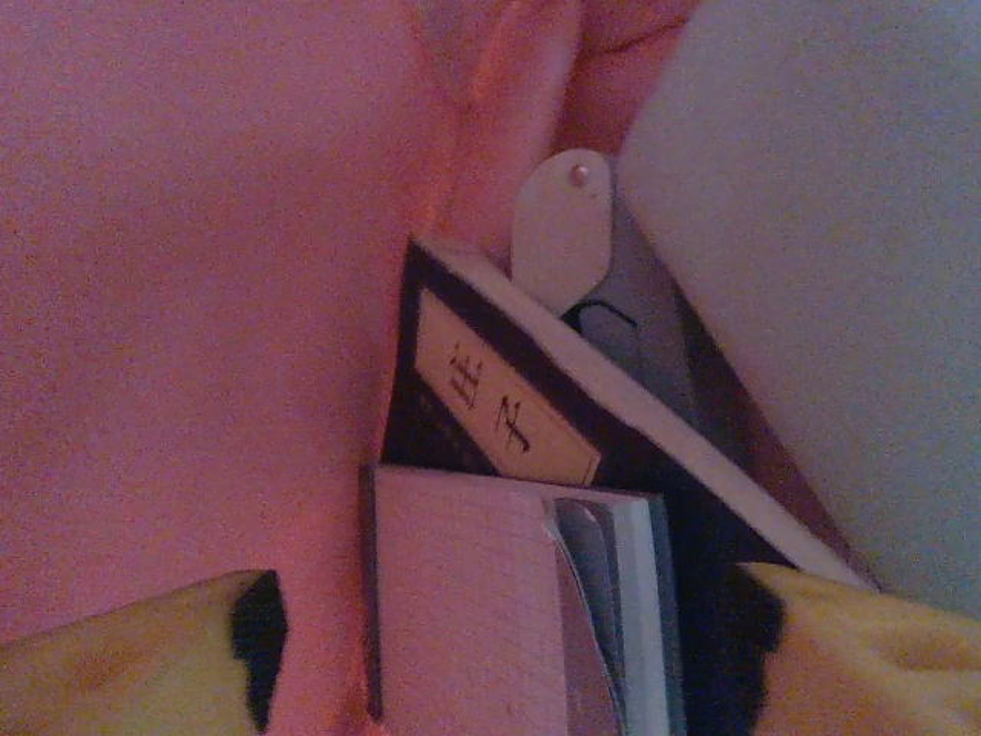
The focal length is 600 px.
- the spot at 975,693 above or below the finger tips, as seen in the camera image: Below
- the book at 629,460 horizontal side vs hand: Right
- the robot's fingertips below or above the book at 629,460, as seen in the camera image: Below
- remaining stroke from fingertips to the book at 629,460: 22 millimetres
